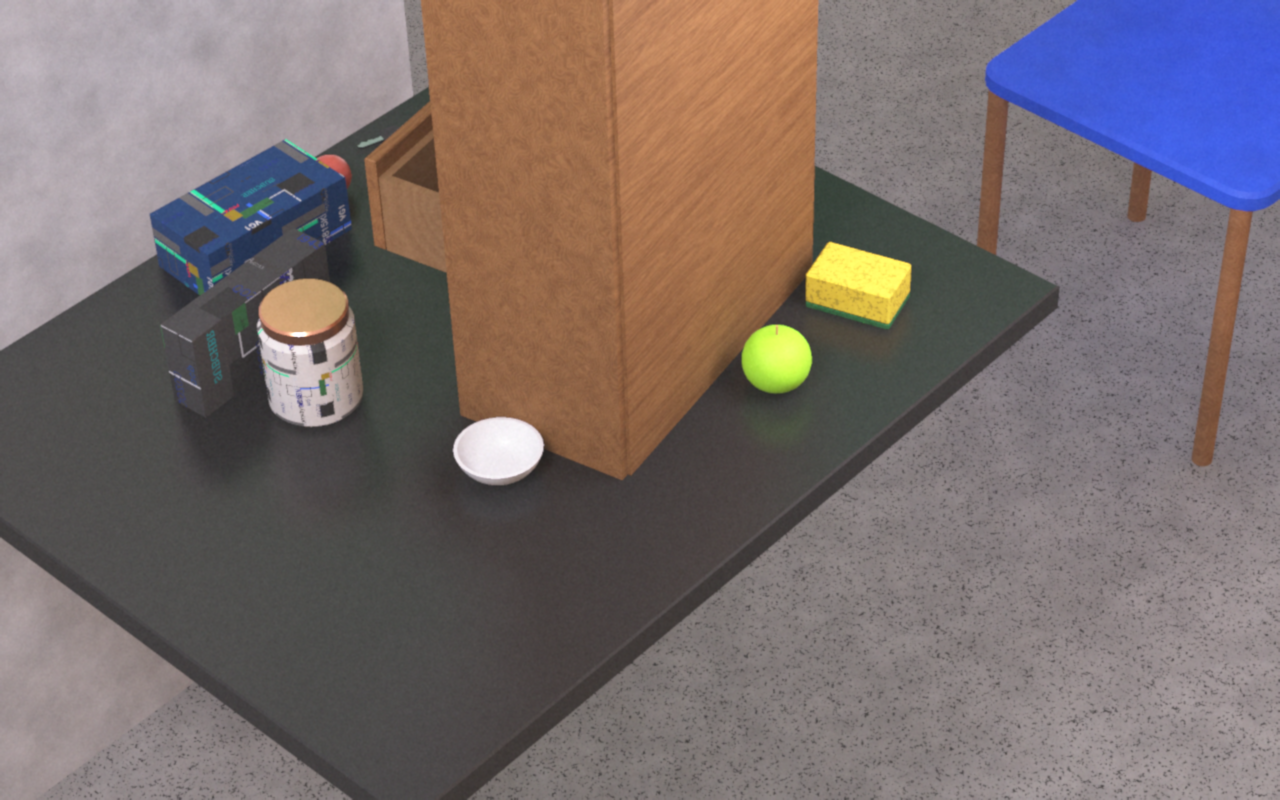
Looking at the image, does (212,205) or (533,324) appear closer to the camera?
(533,324)

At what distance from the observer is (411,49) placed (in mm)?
4327

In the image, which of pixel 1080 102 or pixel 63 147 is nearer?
pixel 63 147

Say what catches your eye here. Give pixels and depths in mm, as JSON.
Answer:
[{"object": "bowl", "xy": [498, 450], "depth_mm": 2333}, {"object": "box", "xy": [229, 323], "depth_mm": 2354}]

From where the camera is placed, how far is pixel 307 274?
241.9 centimetres

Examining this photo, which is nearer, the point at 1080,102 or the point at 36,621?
the point at 36,621

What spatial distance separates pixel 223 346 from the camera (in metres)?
2.360

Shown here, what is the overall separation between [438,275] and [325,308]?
8.99 inches

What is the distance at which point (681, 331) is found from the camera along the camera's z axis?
2.300m

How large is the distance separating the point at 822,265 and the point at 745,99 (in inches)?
10.17

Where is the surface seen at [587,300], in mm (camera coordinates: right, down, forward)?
(-44, -83, 2188)

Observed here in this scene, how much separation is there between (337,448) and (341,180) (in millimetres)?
322

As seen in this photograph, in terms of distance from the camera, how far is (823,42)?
4311 millimetres

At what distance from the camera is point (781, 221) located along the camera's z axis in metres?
2.413

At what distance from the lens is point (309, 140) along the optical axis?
2.998 metres

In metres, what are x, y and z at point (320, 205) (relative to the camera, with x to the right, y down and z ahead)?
(-0.309, -0.188, 2.536)

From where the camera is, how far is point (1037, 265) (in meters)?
3.861

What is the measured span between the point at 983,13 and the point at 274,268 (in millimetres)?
2230
